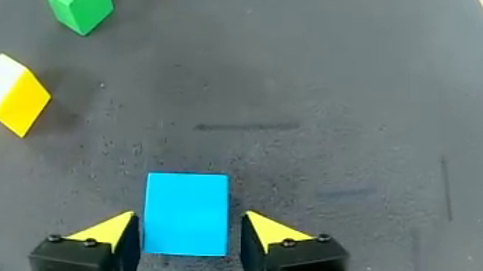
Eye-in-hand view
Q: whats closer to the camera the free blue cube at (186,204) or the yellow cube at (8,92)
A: free blue cube
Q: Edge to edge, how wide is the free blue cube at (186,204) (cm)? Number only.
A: 3.0
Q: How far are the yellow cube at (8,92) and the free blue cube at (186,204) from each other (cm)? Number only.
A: 10.3
